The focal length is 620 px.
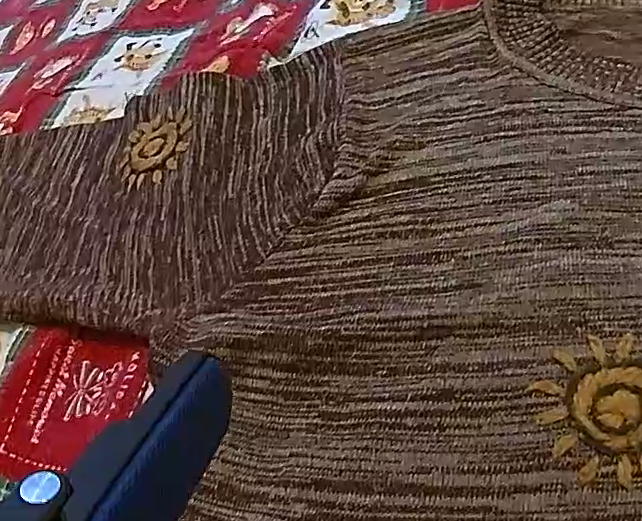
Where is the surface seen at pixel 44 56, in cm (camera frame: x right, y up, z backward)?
(-21.0, 13.6, -40.0)

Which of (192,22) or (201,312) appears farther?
(192,22)

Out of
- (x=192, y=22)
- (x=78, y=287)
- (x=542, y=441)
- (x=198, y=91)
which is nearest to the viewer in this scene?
(x=542, y=441)

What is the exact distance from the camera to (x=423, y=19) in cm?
26.0

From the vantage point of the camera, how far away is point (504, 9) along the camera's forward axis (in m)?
0.245

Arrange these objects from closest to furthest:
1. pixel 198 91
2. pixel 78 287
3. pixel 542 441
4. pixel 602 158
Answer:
pixel 542 441 → pixel 602 158 → pixel 78 287 → pixel 198 91

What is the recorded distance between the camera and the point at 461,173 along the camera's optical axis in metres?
0.204

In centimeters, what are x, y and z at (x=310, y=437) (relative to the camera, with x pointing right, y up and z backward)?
(-0.5, -4.9, -16.8)

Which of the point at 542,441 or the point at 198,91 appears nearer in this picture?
the point at 542,441

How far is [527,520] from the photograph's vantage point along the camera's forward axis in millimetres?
135

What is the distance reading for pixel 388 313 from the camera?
0.181 meters

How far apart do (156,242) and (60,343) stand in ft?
0.186

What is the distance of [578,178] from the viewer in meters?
0.187

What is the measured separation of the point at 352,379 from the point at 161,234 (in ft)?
0.354

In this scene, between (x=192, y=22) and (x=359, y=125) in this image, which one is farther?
(x=192, y=22)

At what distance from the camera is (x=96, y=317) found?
0.220m

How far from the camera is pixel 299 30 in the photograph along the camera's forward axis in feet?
0.993

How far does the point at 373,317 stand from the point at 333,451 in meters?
0.042

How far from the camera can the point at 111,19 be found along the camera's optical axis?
401 millimetres

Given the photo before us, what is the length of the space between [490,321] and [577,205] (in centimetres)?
4.9

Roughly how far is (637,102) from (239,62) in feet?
0.638

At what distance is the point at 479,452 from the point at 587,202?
87 millimetres

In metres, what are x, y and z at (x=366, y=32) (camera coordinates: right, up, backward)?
(0.018, 0.105, -0.270)
